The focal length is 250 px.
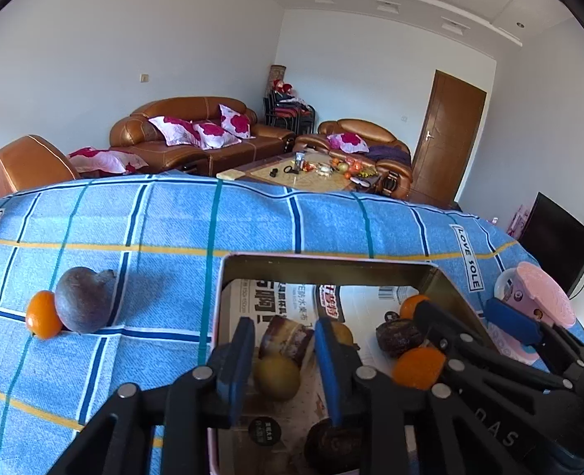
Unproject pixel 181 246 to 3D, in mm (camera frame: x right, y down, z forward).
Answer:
(-95, 7, 204)

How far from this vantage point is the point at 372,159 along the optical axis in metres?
2.976

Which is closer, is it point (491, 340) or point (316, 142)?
point (491, 340)

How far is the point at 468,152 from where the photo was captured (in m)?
3.149

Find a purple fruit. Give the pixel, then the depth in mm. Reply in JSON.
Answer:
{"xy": [83, 299], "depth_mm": 121}

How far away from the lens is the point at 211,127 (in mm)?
2198

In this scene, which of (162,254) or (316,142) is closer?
(162,254)

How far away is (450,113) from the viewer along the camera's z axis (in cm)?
301.5

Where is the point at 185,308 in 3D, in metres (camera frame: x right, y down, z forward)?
(-0.083, 0.054, 0.178)

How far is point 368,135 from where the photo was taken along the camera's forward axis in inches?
128.06

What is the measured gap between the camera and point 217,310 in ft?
0.426

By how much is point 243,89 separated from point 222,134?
155.9cm

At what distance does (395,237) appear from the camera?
0.264 meters

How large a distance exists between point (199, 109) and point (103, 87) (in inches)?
43.39

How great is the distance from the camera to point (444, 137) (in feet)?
10.581

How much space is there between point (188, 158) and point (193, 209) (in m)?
1.719

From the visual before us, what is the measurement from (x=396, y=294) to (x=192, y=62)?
10.269 ft

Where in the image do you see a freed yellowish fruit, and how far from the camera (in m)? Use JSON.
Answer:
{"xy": [277, 378], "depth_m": 0.118}

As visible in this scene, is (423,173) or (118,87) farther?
(423,173)
